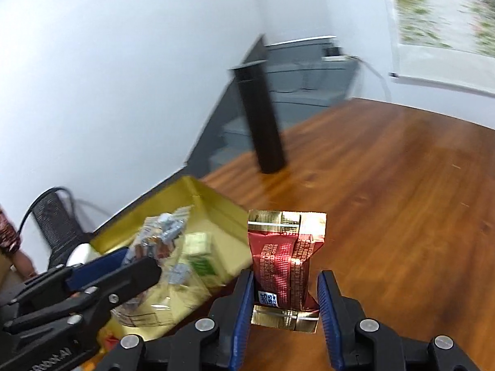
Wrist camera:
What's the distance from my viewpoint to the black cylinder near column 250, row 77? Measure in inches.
14.8 in.
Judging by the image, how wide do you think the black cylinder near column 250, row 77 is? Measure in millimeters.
51 mm.
